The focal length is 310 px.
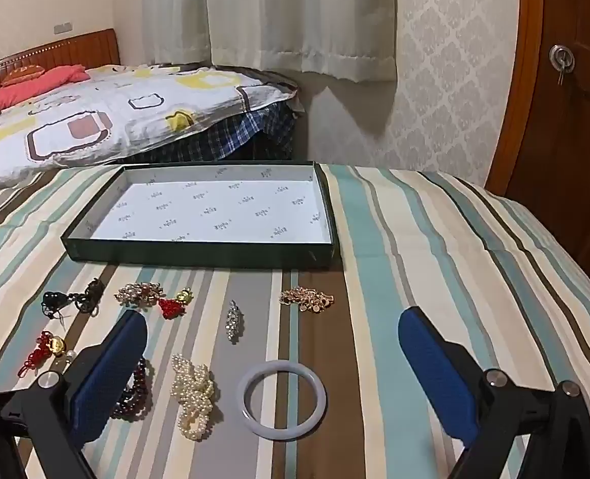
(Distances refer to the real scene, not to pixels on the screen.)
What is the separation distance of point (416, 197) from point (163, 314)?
40.3cm

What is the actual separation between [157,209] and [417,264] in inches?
14.17

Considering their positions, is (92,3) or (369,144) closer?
(369,144)

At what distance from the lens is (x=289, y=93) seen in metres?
1.019

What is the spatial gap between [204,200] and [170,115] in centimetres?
52.7

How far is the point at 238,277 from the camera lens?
327 mm

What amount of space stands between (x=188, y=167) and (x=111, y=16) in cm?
275.3

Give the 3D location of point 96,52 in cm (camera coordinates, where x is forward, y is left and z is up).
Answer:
(190.4, 167.9, 161.1)

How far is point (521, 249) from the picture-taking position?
38.7 centimetres

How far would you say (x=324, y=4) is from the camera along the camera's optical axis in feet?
2.388

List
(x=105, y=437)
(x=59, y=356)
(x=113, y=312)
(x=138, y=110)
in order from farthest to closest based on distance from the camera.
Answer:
(x=138, y=110), (x=113, y=312), (x=59, y=356), (x=105, y=437)

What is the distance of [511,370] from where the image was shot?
232mm

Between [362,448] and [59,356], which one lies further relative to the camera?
[59,356]

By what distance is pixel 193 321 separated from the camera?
0.275m

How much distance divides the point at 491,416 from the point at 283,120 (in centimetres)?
114.6

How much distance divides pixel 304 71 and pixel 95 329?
0.991 metres

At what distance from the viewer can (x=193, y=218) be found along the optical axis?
16.03 inches

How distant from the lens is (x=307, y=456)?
0.183 meters

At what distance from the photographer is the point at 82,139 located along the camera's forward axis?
660 millimetres

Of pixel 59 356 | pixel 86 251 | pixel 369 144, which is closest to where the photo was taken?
pixel 59 356

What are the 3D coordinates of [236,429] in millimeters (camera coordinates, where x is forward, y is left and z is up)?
(197, 41, -142)

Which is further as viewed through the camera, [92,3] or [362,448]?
[92,3]

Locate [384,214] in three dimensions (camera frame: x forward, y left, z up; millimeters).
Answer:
(435, -130, 35)
